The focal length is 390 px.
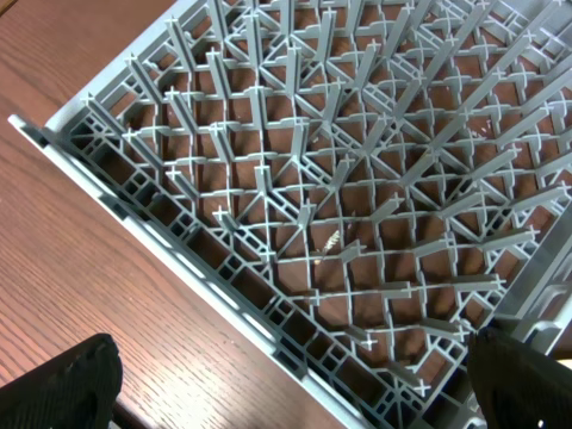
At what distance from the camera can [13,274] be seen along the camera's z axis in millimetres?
402

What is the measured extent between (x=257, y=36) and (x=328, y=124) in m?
0.13

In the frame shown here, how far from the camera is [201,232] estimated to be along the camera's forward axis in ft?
1.31

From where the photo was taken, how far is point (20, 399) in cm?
6.4

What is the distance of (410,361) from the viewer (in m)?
0.38

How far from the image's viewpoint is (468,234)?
40.1 cm

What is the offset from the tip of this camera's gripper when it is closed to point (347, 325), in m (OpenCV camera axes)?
(0.061, 0.076, 0.286)

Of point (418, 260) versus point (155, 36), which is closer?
point (418, 260)

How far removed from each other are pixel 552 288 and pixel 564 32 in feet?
1.02

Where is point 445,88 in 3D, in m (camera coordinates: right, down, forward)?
(0.180, -0.142, 0.435)

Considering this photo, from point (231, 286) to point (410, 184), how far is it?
0.21 meters

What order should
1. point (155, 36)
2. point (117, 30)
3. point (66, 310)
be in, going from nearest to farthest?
point (66, 310)
point (155, 36)
point (117, 30)

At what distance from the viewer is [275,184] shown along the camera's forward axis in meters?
0.41

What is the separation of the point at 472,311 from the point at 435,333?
0.182 feet

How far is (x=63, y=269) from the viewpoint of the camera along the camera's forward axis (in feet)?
1.32

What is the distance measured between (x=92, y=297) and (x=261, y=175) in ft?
0.70

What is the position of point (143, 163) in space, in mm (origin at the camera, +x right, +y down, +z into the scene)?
(-152, -54, 413)

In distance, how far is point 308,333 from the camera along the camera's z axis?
37.9cm

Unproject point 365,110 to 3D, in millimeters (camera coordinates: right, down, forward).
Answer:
(88, -116, 430)

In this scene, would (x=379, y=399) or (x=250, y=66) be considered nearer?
(x=379, y=399)

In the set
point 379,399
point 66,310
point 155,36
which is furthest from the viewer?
point 155,36

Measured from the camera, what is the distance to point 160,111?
1.395 feet

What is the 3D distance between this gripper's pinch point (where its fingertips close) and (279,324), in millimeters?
293

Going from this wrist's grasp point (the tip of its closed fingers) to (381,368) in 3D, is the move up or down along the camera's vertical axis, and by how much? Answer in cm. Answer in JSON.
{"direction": "down", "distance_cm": 11.5}

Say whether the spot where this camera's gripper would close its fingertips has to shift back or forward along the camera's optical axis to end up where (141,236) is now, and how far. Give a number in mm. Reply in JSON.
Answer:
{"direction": "forward", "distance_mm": 214}

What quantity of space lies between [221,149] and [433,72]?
0.815ft

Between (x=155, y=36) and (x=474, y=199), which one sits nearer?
(x=474, y=199)
